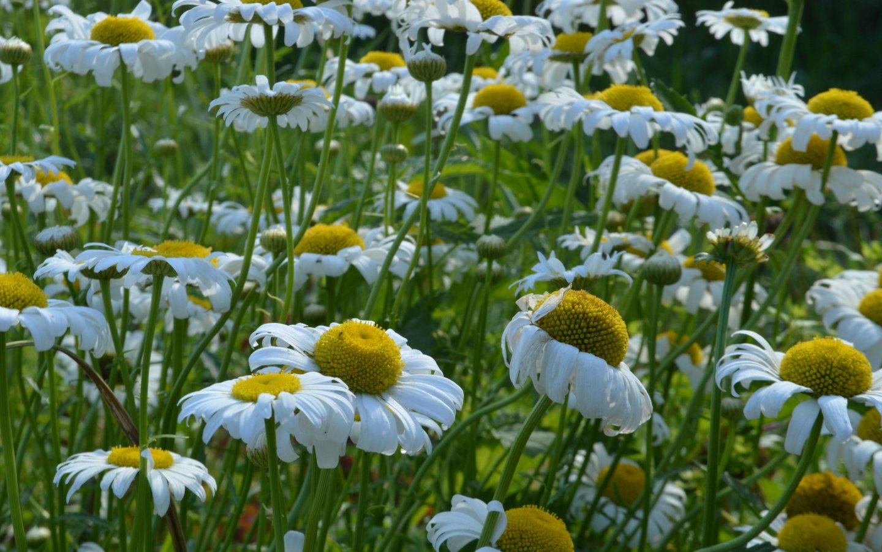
Please tell me how long the yellow disc floret at x=587, y=326 is. Reply in plain English. My estimate is 2.4 cm.
how big is the daisy flower at x=370, y=377 lengthwise
Reply in plain English. Looks like 5.1 cm.
